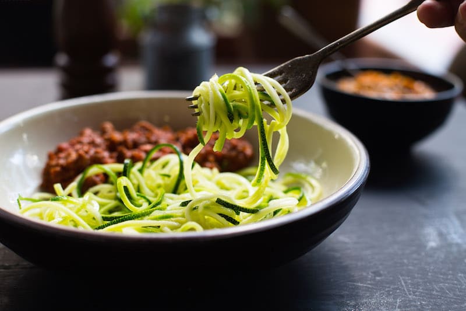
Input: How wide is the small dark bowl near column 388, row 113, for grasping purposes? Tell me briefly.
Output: Approximately 0.10 metres.
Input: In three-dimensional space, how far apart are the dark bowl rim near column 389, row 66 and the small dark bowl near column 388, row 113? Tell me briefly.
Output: Roughly 0.13 metres.
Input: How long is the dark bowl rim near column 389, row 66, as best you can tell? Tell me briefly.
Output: 0.13 metres end to end.
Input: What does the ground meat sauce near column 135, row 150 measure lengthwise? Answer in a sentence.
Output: My estimate is 0.14 metres.
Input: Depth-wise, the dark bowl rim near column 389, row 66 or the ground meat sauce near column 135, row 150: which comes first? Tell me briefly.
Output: Looks like the ground meat sauce.
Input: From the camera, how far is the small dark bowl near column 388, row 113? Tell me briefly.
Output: Depth: 0.52 metres.
